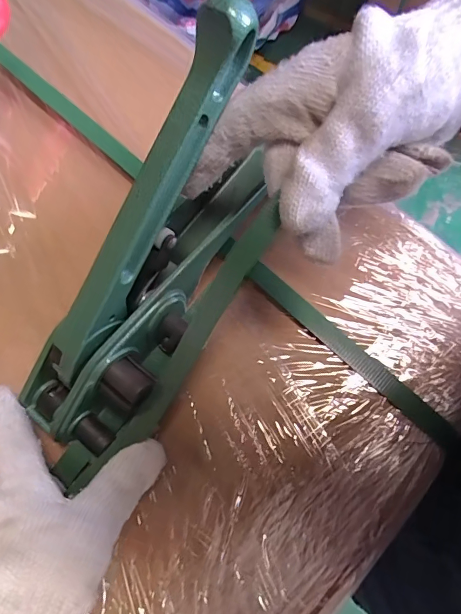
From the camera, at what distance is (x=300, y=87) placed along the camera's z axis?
0.659 feet

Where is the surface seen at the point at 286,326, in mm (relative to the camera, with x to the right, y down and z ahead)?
(41, 14, 299)

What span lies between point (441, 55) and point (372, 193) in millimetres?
63

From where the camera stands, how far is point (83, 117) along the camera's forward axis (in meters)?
0.36

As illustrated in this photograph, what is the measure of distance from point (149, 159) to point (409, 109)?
0.411ft

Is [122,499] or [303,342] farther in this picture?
[303,342]

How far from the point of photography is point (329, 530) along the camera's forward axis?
0.25 metres

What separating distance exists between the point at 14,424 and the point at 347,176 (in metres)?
0.23

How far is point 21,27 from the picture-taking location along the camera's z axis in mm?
400

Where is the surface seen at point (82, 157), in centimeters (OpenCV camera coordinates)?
(-12.4, -12.4, 35.4)

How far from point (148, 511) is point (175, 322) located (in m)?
0.12

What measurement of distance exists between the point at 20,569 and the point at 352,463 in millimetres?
192

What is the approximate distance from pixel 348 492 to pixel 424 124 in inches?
8.33

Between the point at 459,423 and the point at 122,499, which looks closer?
the point at 122,499

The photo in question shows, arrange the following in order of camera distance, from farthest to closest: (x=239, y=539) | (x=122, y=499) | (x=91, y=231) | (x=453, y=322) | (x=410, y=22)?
(x=91, y=231)
(x=453, y=322)
(x=239, y=539)
(x=122, y=499)
(x=410, y=22)

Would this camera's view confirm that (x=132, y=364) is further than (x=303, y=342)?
No

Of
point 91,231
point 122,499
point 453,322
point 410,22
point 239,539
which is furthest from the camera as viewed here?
point 91,231

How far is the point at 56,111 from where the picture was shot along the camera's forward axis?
0.37 metres

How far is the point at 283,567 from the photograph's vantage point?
0.24m

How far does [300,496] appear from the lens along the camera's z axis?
0.26 metres

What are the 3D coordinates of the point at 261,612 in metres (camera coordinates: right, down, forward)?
(0.018, 0.179, 0.231)

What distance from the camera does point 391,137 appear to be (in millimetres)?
196

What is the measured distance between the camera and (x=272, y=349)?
0.961 feet
